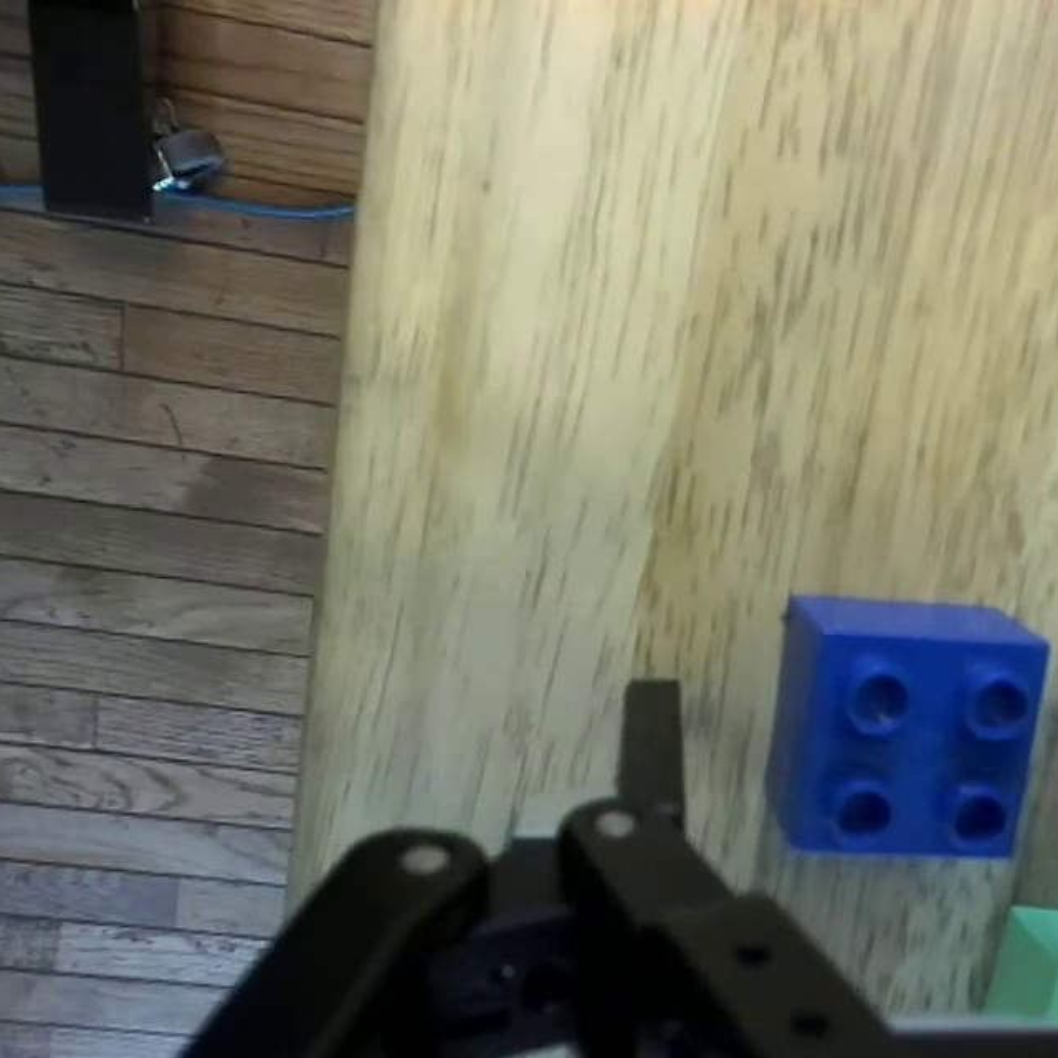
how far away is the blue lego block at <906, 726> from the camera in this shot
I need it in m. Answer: 0.16 meters.
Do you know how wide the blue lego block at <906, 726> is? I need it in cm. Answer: 3 centimeters.
